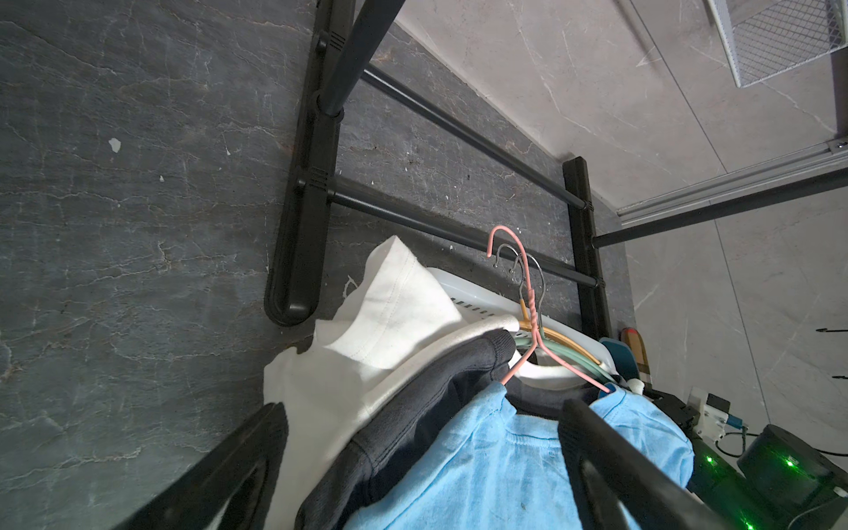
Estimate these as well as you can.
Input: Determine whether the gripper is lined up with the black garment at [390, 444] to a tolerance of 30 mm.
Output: No
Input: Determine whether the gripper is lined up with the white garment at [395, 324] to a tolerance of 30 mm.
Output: No
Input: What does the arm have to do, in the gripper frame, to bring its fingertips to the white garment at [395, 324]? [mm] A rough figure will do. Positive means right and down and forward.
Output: (-18, 37, 90)
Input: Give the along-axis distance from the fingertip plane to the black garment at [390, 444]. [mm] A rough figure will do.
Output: 34
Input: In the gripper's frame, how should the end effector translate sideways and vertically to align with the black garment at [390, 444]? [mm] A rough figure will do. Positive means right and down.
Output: (-17, 65)
